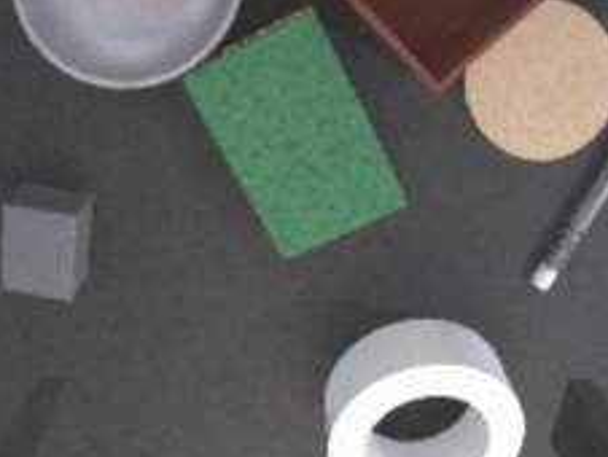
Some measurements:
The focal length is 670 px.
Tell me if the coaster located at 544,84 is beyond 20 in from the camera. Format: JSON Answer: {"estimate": false}
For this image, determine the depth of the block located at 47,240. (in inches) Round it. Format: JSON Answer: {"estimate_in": 13}
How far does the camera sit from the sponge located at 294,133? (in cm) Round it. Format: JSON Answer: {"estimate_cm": 32}
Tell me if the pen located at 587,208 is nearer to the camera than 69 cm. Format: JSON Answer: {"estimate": true}
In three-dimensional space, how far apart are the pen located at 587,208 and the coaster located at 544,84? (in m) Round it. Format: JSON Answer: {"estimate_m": 0.07}
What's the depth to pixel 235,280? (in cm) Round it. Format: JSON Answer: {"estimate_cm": 38}
